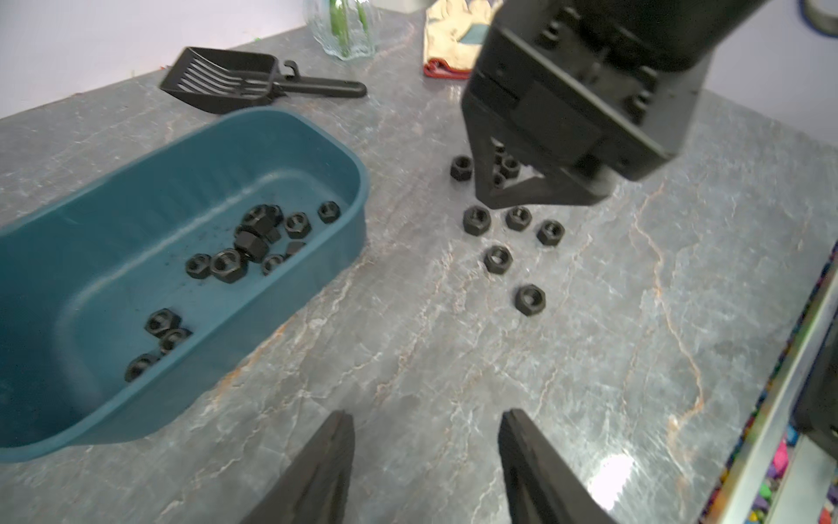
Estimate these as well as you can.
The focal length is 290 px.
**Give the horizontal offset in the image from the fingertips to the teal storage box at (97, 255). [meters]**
Left by 0.256 m

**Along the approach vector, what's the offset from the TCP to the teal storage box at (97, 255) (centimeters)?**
14.5 cm

